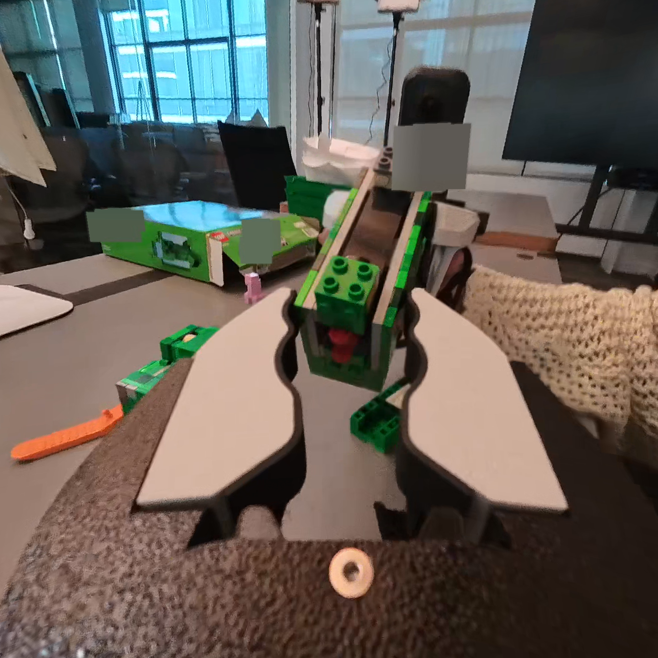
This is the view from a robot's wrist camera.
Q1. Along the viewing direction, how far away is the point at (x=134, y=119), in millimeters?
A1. Estimated at 4898 millimeters.

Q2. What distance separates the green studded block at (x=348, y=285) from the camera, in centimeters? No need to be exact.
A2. 12 centimeters from the camera.

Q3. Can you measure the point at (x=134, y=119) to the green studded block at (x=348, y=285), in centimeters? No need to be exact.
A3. Straight line: 609 centimeters.

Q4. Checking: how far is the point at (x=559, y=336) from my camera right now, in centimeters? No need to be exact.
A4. Around 30 centimeters.

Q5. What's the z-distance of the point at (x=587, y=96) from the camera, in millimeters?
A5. Approximately 2171 millimeters.

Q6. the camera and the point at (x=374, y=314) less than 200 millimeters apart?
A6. yes

